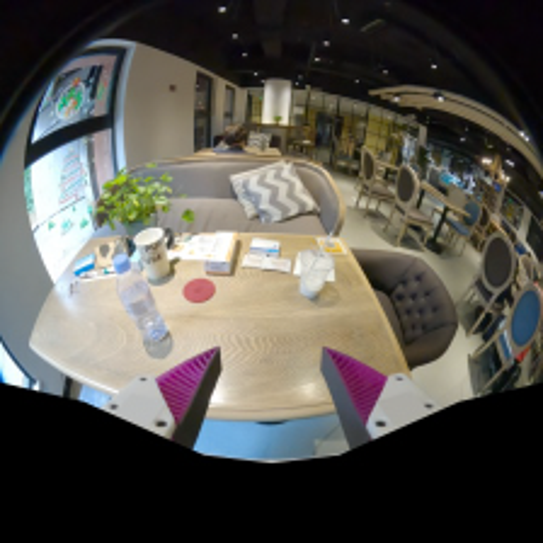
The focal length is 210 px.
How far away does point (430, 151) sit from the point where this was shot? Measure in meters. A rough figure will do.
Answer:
4.1 meters.
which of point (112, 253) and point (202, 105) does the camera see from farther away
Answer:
Point (202, 105).
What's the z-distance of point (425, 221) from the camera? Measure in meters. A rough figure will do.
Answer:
2.0 meters.
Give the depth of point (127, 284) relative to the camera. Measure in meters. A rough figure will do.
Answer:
0.3 meters.
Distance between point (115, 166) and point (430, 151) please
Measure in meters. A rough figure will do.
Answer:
7.2 meters.
